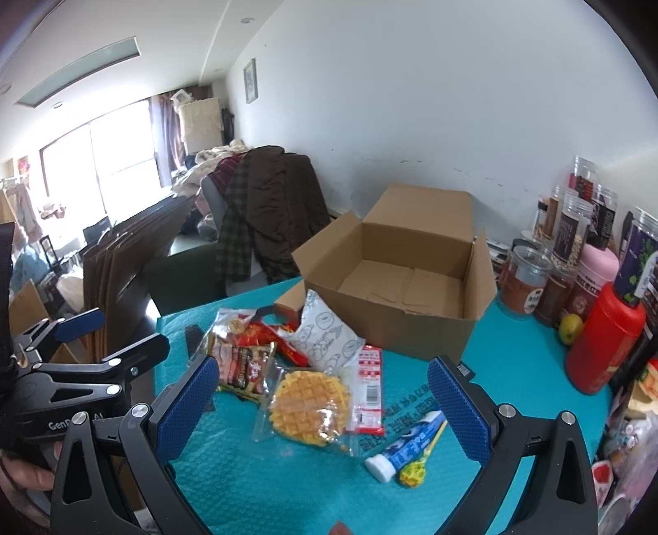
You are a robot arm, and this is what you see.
- Tell me how far into the scene the bagged waffle at (309, 405) sits, measured from the camera. Use centimeters.
- around 23.9 cm
- Tell me how far into the scene point (542, 297) sits, measured from the camera. Use centimeters.
- around 32.3 cm
- Tell me how far into the scene point (300, 97) sits, measured from the camera. Use centimeters.
- around 106.7 cm
- Tell me how far into the scene point (153, 439) sits, measured from the camera. Use centimeters.
- around 5.3 cm
- Tell me how far into the scene the blue tube at (405, 448) sits, measured from the camera. Use centimeters.
- around 19.1 cm
- Tell me how far into the scene the white patterned bag at (324, 333) sits, measured from the camera. Use centimeters.
- around 29.4 cm
